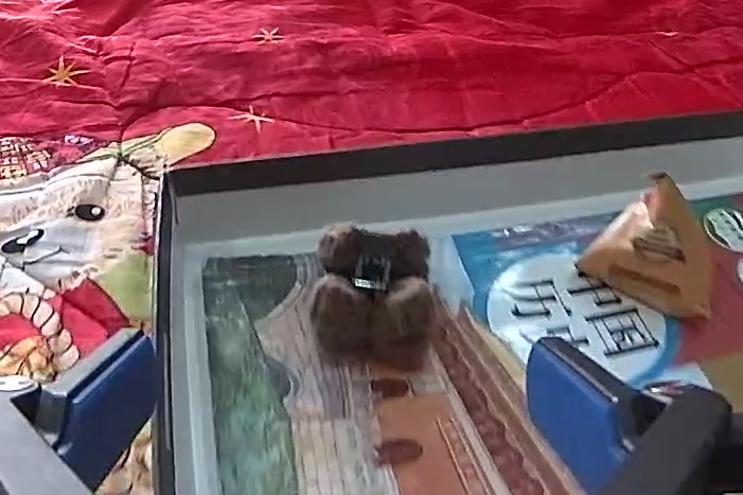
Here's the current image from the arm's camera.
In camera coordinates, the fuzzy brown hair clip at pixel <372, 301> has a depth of 27 centimetres.
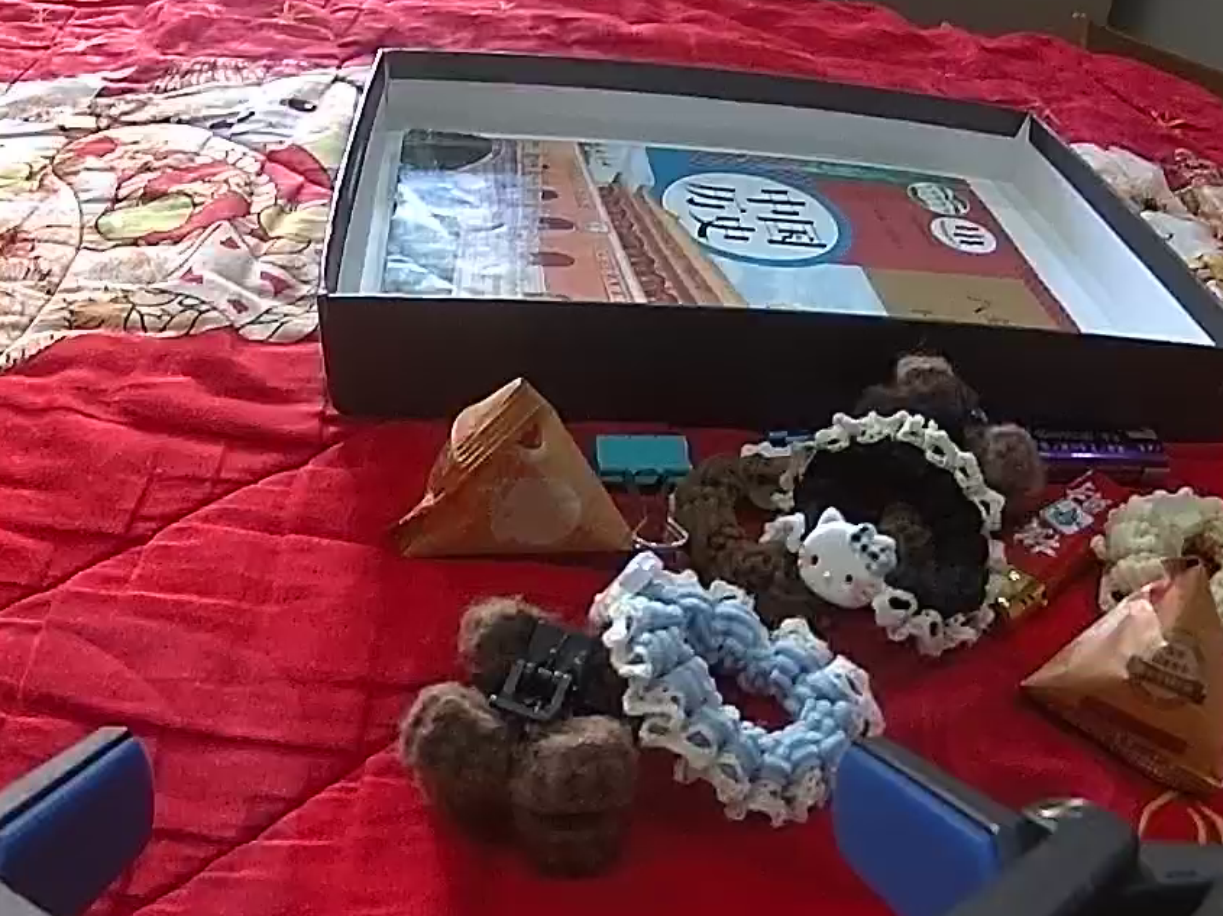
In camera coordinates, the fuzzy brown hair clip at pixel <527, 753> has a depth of 20 centimetres.
